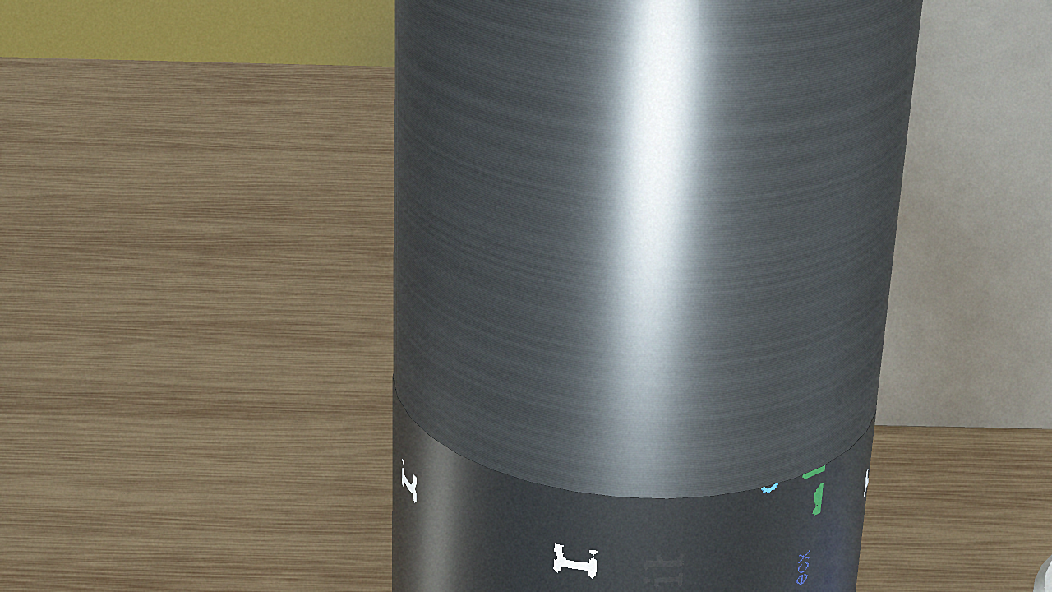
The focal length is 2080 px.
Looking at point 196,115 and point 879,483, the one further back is point 196,115.
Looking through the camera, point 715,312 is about 0.3 meters away.
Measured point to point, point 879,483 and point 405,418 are 3.1 meters apart.
